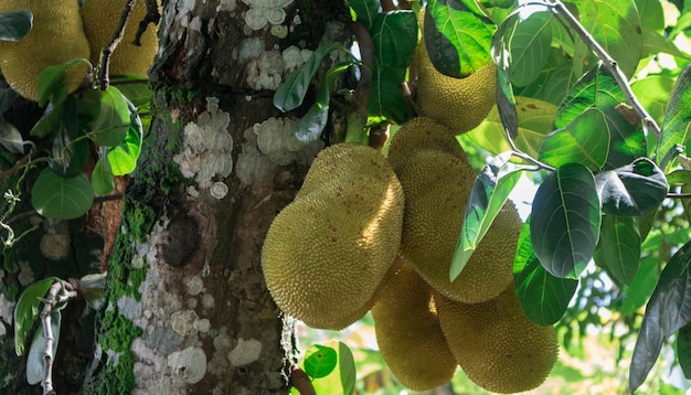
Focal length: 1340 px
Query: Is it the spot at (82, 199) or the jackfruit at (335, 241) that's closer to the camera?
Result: jackfruit at (335, 241)
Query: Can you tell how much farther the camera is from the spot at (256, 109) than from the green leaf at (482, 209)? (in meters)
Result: 0.40
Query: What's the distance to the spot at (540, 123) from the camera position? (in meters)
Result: 2.48
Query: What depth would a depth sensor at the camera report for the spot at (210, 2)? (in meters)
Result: 2.17
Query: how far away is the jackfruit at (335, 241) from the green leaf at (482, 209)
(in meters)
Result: 0.27
